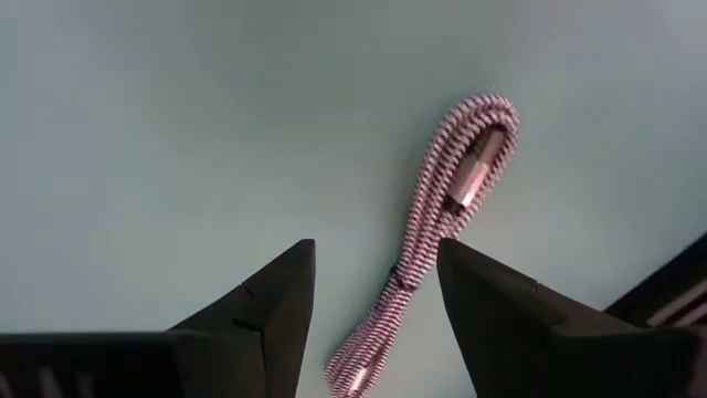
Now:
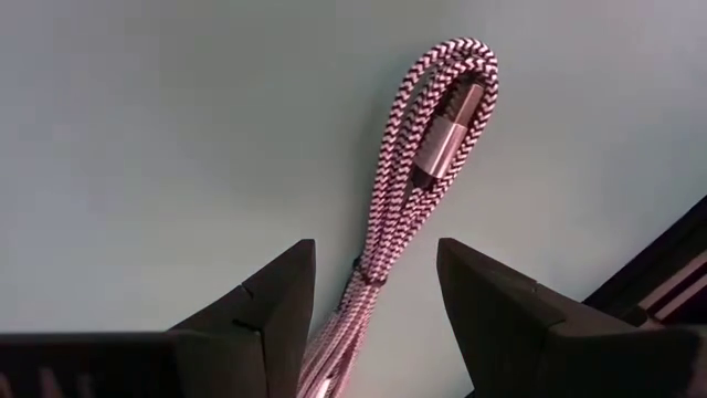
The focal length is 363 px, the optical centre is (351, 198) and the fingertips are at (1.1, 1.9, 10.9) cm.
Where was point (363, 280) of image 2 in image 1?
[398, 285]
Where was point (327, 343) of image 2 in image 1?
[365, 337]
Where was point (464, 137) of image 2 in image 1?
[487, 173]
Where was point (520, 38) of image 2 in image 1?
[544, 88]
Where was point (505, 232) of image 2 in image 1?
[531, 245]
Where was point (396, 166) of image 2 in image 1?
[430, 194]
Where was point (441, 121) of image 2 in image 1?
[469, 159]
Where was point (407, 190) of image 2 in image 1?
[439, 214]
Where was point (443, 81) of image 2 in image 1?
[472, 129]
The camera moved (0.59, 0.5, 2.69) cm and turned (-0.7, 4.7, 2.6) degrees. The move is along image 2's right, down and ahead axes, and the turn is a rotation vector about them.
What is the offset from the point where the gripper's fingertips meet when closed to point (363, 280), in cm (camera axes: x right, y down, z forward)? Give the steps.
Same point in image 1: (398, 285)
Lens distortion: small, but the shift is too small to rely on once the turn is undone
Depth by eye ≈ 15.4 cm
Right of the camera = (x - centre x) * depth / focal length = (363 - 351) * 15.4 / 363 = 0.5 cm
Down from the camera = (y - centre y) * depth / focal length = (280 - 198) * 15.4 / 363 = 3.5 cm
From the fingertips = (right, down, depth) - fingertips = (0.5, 3.5, 15.4) - (1.1, 1.9, 10.9) = (-0.6, 1.6, 4.5) cm
Between the fingers? no
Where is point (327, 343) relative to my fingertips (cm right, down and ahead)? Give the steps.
Same point in image 1: (365, 337)
Lens distortion: small
Corrected for the turn = (365, 337) rotated by (0.7, -4.7, -2.6) degrees = (341, 332)
Disparity in x = 341 - 327 = 14 px
Pixels from centre = 341 - 351 = -10 px
Depth = (focal length * move right - pixels from centre * move ahead) / disparity = (363 * 0.59 - (-10) * 2.69) / 14 = (214.17 - (-26.9)) / 14 = 241.07 / 14 = 17.2 cm
Right of the camera = (x - centre x) * depth / focal length = (327 - 351) * 17.2 / 363 = -1.1 cm
Down from the camera = (y - centre y) * depth / focal length = (343 - 198) * 17.2 / 363 = 6.9 cm
From the fingertips = (right, down, depth) - fingertips = (-1.1, 6.9, 17.2) - (1.1, 1.9, 10.9) = (-2.2, 5.0, 6.3) cm
Between the fingers? no
